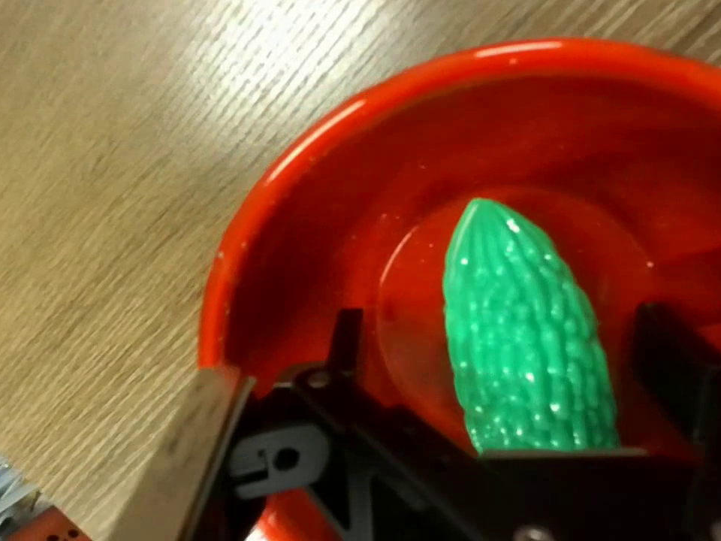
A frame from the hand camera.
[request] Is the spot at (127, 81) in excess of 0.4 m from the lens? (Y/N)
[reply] N
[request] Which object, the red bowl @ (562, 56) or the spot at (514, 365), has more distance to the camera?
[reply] spot at (514, 365)
